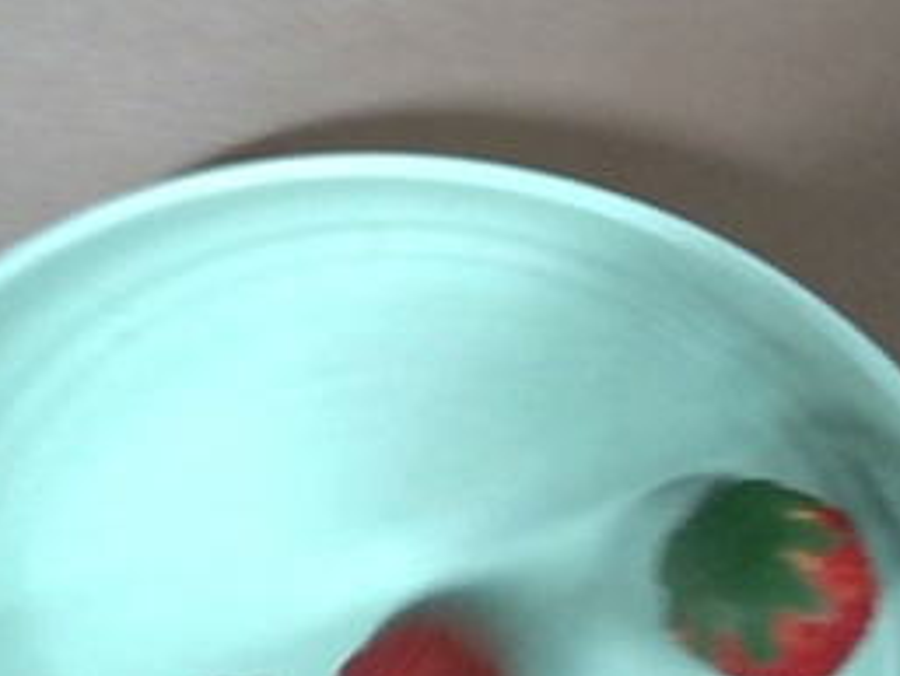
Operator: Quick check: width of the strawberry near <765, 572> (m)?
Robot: Close to 0.031 metres.
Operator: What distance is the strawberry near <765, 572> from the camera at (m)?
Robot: It's roughly 0.195 metres from the lens.
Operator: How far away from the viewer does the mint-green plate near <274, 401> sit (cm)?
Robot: Roughly 21.0 centimetres.
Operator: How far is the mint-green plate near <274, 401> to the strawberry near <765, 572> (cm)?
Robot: Roughly 7.9 centimetres.
